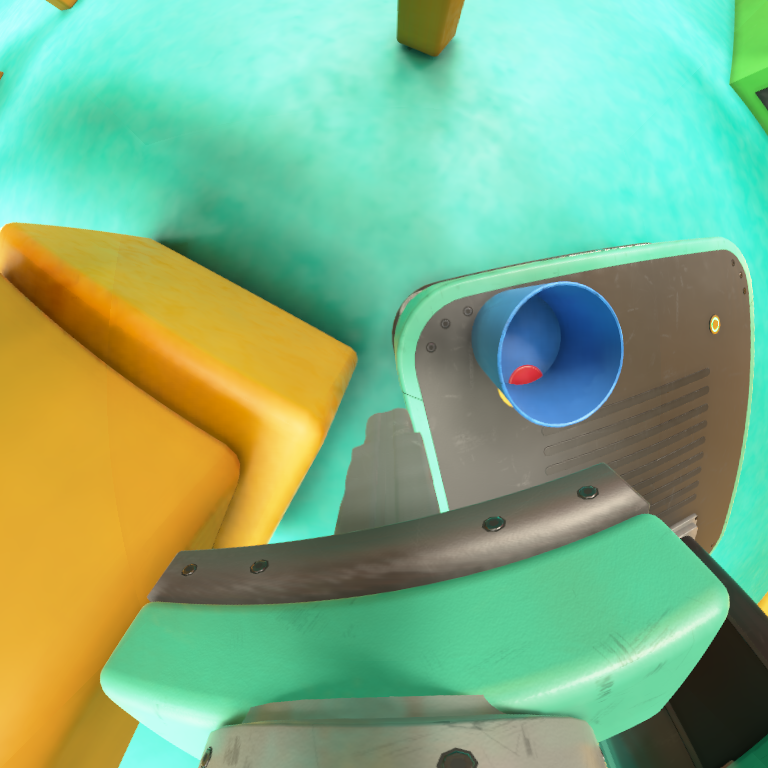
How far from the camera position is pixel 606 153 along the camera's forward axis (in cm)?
44.1

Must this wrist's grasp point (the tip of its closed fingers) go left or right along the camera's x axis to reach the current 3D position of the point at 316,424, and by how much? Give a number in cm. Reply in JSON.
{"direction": "left", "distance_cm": 5.1}

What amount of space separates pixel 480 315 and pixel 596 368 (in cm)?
9.6

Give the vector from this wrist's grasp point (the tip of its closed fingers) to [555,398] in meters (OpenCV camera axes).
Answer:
(0.121, -0.014, 0.054)

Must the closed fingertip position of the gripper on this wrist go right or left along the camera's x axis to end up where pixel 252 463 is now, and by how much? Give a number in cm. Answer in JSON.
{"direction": "left", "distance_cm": 9.9}

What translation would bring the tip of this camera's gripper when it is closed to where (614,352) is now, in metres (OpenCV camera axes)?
(0.147, -0.046, 0.014)

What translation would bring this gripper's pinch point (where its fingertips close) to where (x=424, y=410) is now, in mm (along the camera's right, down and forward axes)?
(30, -3, 112)

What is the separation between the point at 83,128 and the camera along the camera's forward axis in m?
0.416

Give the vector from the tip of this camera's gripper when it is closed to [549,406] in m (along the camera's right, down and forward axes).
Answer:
(0.112, -0.009, 0.046)

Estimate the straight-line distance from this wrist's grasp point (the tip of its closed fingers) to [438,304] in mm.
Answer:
132

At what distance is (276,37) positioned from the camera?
39.2 cm

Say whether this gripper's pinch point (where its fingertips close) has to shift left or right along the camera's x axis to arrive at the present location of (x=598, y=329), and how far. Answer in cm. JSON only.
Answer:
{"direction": "right", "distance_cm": 14.4}

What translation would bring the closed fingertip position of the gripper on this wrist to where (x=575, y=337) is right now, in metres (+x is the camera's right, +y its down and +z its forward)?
(0.145, -0.061, 0.062)

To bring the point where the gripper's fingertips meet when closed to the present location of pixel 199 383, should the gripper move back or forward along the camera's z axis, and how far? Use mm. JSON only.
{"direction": "forward", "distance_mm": 40}

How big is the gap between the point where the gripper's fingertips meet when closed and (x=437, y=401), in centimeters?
11.7

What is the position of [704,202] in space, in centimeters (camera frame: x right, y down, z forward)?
(66.6, -37.7, 44.5)

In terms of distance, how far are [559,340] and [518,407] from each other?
106mm

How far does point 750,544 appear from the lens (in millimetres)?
691

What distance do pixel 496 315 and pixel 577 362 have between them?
8.5cm

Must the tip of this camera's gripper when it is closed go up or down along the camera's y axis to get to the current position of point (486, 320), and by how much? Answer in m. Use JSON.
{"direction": "up", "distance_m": 0.069}
